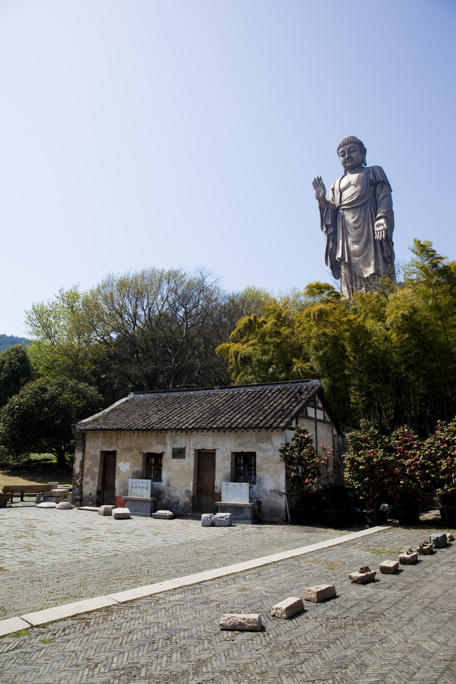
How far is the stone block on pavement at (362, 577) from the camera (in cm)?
622.7
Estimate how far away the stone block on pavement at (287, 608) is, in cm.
485.5
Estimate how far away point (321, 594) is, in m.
5.391
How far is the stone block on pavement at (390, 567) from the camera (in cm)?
680.5
